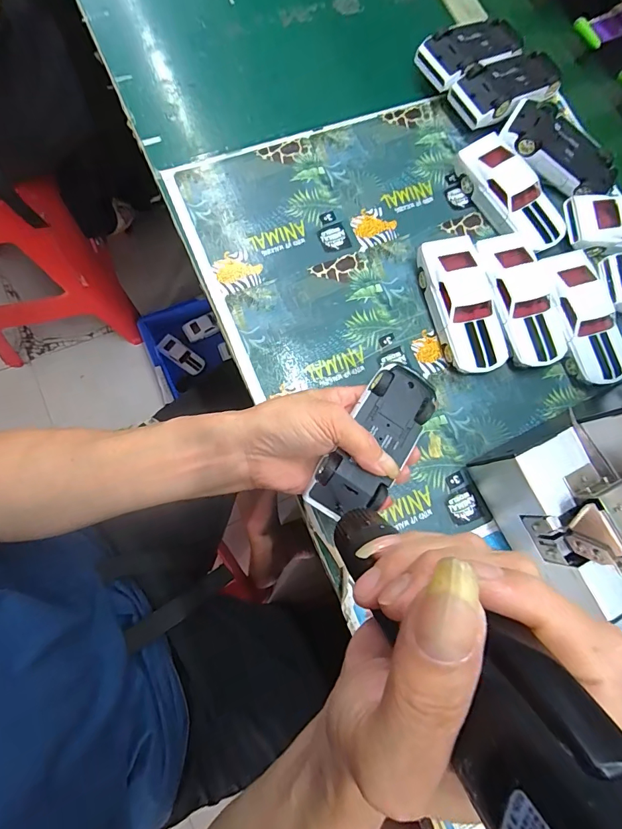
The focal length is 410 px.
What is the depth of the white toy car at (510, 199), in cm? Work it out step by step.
Opposite edges: (469, 144), (550, 248)
Real size ~ 13.1 cm
Size in the image = sqrt((550 - 469)**2 + (248 - 144)**2) = 132 px
Depth = focal length * real size / size in the image = 410 * 13.1 / 132 = 40.7 cm
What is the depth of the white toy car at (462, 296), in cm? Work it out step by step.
Opposite edges: (438, 240), (485, 373)
Real size ~ 13.0 cm
Size in the image = sqrt((485 - 438)**2 + (373 - 240)**2) = 141 px
Depth = focal length * real size / size in the image = 410 * 13.0 / 141 = 37.8 cm
